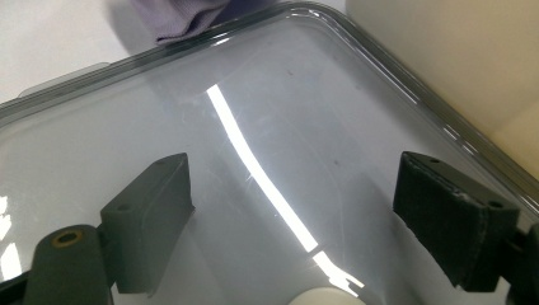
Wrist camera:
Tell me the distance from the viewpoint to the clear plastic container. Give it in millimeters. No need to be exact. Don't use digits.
One hundred twenty-five millimetres.
